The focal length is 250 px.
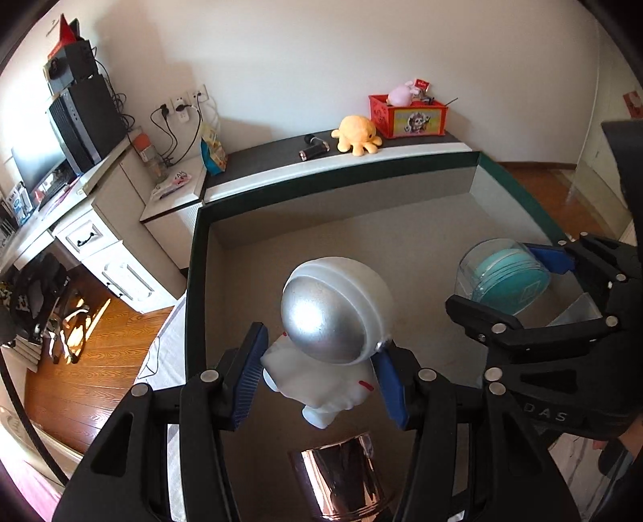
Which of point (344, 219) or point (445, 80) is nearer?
point (344, 219)

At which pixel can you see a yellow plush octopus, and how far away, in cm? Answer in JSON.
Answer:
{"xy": [357, 134], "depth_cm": 86.1}

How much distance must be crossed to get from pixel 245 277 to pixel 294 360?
0.400ft

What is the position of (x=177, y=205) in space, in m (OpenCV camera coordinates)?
(-0.524, -0.222, 0.821)

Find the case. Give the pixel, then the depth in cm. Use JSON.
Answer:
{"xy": [502, 277], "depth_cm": 11.1}

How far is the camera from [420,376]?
0.07 meters

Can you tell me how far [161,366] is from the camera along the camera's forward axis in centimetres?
16.3

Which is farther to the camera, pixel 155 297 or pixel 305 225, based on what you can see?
pixel 155 297

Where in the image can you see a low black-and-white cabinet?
(362, 160)

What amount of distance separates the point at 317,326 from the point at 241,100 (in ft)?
3.80

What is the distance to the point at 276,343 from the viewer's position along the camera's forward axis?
4.01 inches

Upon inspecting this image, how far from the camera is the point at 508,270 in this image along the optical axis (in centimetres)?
11.1

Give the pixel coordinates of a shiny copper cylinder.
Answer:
(341, 478)

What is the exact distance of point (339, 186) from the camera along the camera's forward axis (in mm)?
202

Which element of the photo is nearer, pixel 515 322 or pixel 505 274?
pixel 515 322

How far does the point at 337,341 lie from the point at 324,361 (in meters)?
0.01

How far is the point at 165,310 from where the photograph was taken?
106.0cm

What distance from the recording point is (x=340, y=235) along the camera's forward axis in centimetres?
21.7

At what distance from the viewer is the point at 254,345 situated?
0.313ft

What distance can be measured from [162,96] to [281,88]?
556 mm

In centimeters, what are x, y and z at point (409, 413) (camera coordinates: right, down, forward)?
(2.8, 4.5, 6.1)

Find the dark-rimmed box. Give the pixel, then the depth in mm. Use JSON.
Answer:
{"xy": [193, 257], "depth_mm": 155}

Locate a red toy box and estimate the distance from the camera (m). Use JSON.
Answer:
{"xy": [410, 116], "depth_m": 0.900}
